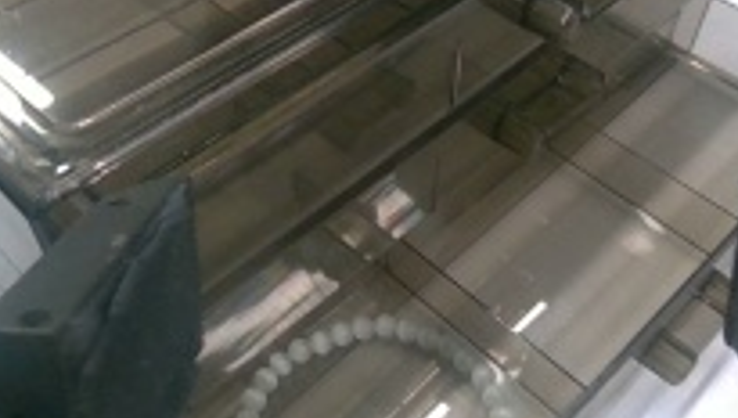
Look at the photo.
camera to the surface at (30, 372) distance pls 0.064 meters.
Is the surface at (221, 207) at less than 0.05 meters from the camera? No.
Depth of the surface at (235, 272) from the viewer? 0.134 meters.
